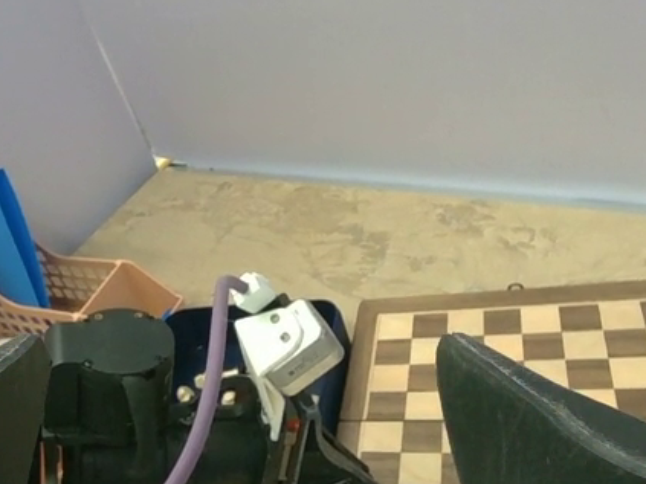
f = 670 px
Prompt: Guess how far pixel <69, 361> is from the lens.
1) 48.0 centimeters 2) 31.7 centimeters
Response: 2) 31.7 centimeters

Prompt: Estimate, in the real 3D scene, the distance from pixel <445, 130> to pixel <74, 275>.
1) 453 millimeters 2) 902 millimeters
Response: 1) 453 millimeters

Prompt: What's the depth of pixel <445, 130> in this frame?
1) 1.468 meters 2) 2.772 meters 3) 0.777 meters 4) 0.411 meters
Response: 3) 0.777 meters

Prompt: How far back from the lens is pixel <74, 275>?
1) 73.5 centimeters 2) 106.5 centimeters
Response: 1) 73.5 centimeters

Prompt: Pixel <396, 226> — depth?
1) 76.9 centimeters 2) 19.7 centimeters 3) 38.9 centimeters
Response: 1) 76.9 centimeters

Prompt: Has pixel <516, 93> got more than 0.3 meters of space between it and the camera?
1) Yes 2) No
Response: 1) Yes

